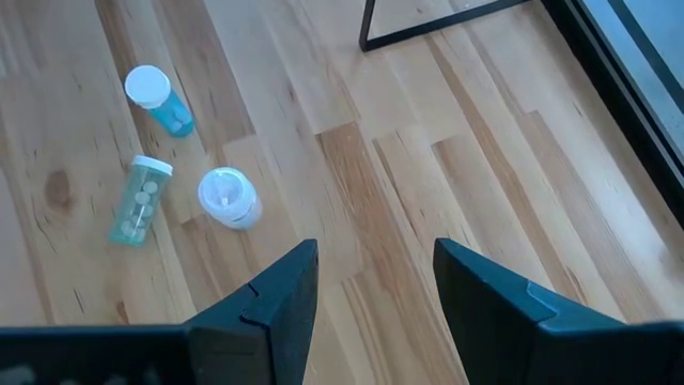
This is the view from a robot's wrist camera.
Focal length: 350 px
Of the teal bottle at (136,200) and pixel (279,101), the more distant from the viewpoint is pixel (279,101).
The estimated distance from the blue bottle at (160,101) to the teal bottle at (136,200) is 7.9 centimetres.
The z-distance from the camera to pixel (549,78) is 33.4 centimetres.
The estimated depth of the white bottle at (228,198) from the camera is 21.4 centimetres.
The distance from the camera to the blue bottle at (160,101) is 22.6 centimetres.
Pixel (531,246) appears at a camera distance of 29.3 centimetres.
